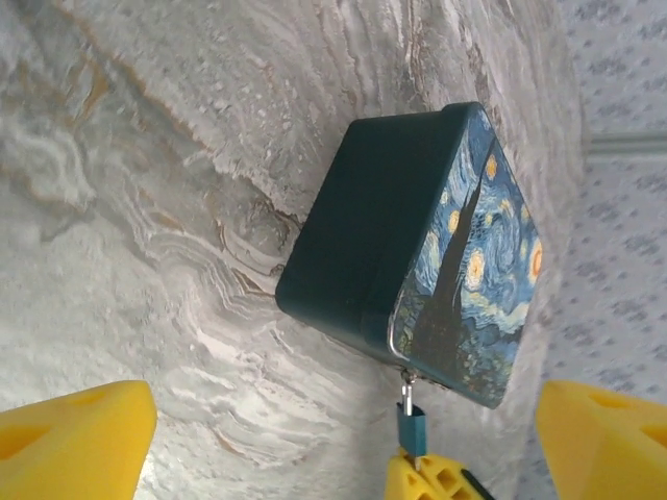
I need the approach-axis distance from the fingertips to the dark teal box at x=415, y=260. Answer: around 0.085 m
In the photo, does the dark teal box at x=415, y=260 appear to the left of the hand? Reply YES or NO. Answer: NO
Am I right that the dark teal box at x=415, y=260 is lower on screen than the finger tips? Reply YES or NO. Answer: NO
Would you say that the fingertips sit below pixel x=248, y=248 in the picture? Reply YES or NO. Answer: YES
